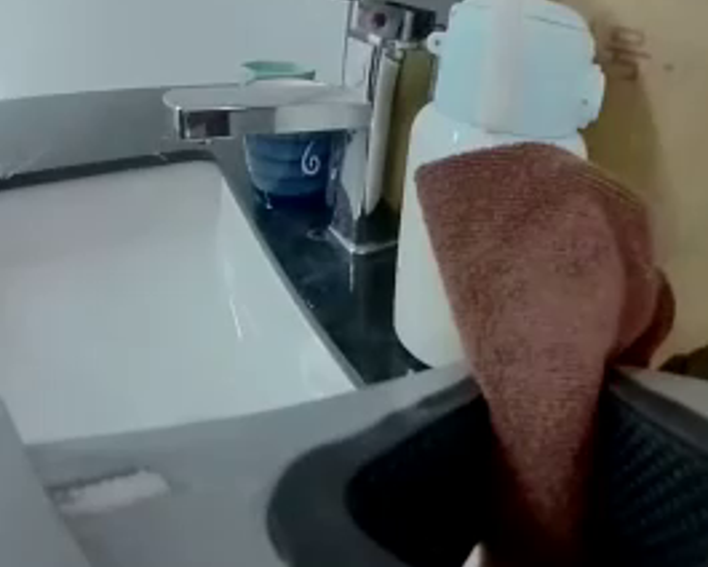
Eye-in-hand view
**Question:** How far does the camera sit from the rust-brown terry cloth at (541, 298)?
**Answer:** Around 84 mm

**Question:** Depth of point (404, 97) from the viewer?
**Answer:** Around 236 mm

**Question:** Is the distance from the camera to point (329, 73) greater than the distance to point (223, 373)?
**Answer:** Yep

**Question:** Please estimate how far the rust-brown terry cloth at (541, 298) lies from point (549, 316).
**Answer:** Around 5 mm

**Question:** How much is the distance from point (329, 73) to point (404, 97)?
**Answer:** Around 2415 mm

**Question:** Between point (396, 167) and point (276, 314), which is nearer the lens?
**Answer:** Point (396, 167)

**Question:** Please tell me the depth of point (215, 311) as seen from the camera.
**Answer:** Around 438 mm

